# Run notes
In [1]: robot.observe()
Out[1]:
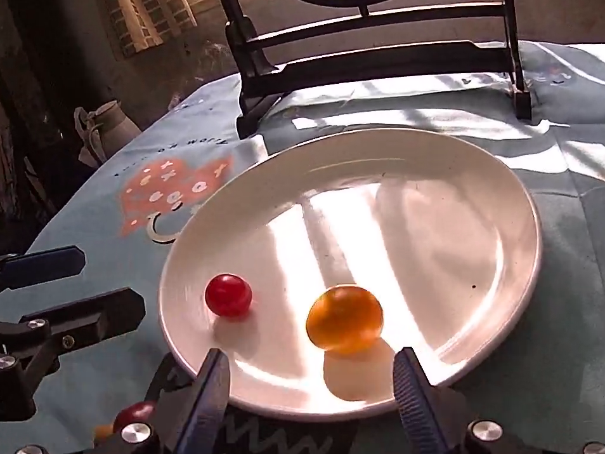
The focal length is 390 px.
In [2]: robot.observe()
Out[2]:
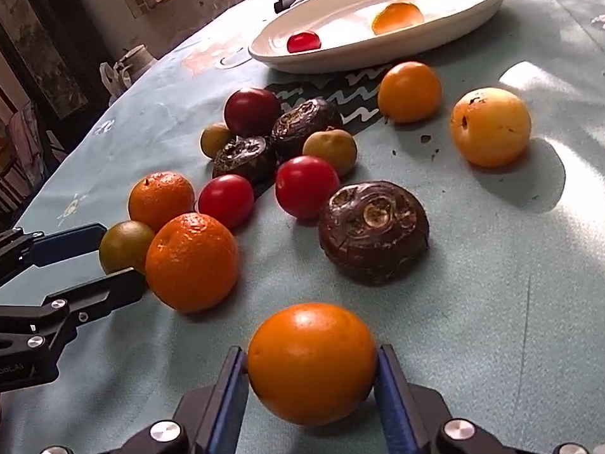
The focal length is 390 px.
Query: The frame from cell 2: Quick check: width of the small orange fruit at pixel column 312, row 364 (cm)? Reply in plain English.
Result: About 3.6cm, judging by the image.
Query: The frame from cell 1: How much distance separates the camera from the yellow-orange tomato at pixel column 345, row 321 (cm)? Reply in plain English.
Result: Roughly 19.0cm from the viewpoint.
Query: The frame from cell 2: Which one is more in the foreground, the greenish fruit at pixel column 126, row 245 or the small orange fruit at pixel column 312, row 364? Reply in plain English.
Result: The small orange fruit, I think.
